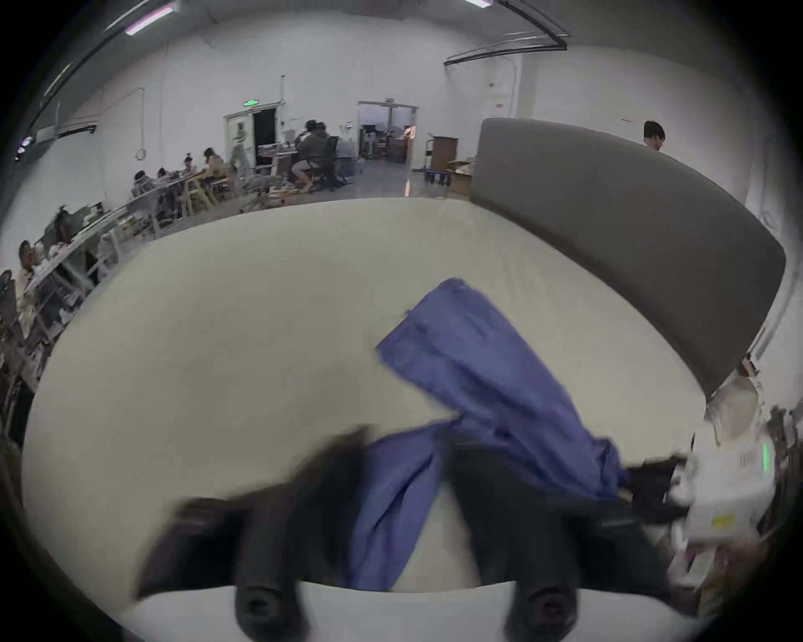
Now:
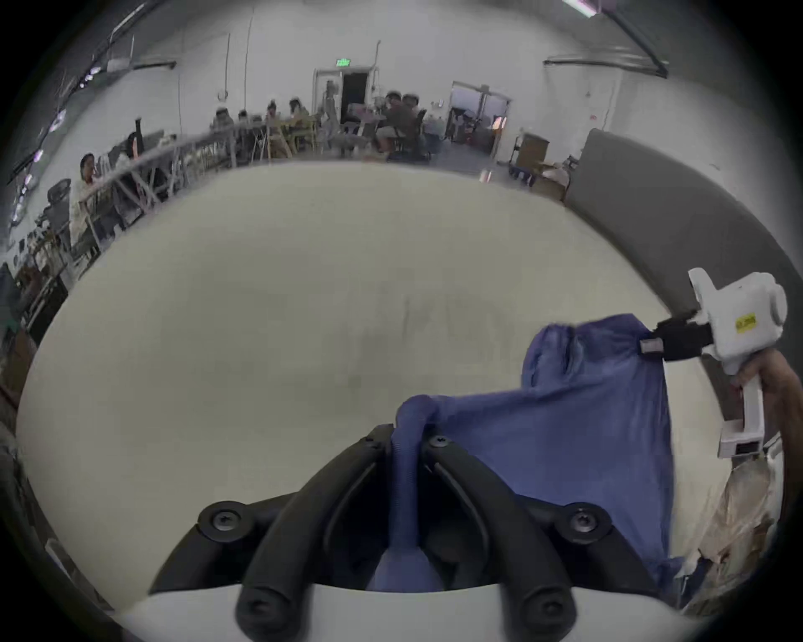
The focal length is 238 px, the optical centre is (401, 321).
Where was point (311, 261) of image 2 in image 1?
[214, 331]
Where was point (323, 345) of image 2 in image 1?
[226, 403]
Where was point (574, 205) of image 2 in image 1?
[479, 198]
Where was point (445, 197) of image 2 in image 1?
[338, 230]
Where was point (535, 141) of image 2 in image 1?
[445, 142]
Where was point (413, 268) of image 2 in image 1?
[296, 316]
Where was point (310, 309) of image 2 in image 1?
[215, 375]
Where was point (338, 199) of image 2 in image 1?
[238, 259]
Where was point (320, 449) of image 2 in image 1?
[234, 484]
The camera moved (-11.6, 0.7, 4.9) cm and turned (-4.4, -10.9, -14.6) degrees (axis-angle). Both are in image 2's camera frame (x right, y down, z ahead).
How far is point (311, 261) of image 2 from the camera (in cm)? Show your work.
In image 1: (214, 331)
Lens distortion: too large to triangulate
Depth by eye: about 35.0 cm
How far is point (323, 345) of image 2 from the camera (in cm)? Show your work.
In image 1: (226, 403)
Lens distortion: too large to triangulate
Depth by eye: about 25.1 cm
